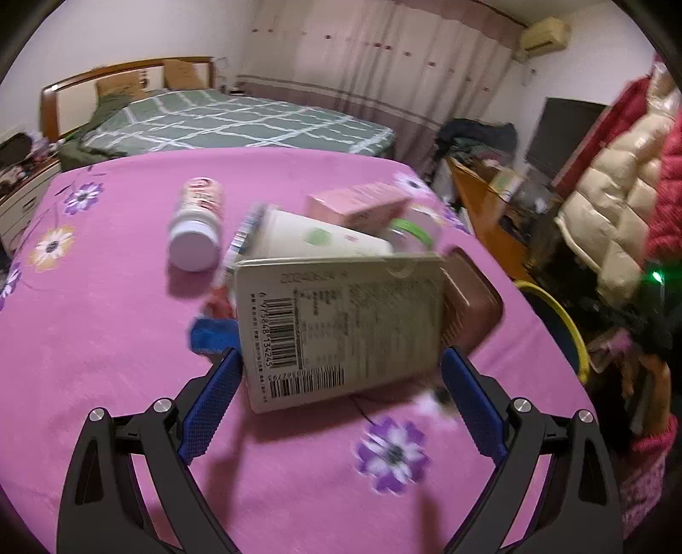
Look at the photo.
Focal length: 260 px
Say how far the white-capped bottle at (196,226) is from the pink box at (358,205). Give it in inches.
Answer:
5
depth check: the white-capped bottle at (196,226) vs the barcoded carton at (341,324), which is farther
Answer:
white-capped bottle
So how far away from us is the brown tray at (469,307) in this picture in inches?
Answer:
5
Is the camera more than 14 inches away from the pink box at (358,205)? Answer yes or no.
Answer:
no
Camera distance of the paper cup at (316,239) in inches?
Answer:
6
